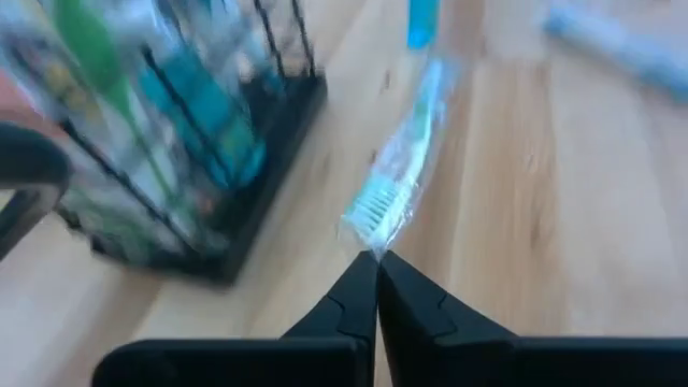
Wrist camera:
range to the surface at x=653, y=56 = 8.0 inches
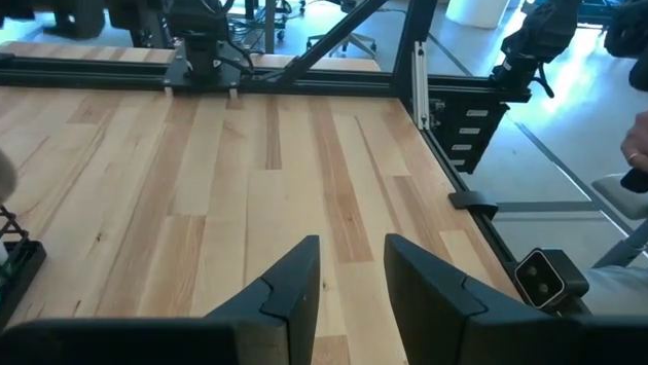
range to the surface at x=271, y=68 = 24.9 inches
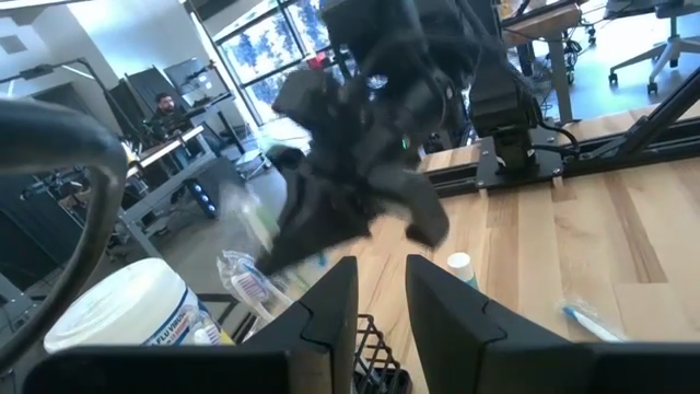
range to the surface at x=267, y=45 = 181.7 inches
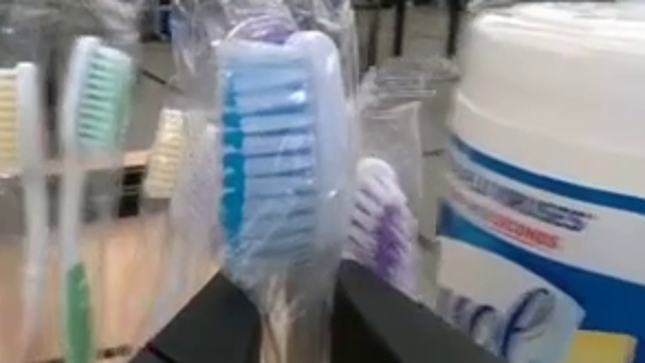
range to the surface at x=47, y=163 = 7.3 inches
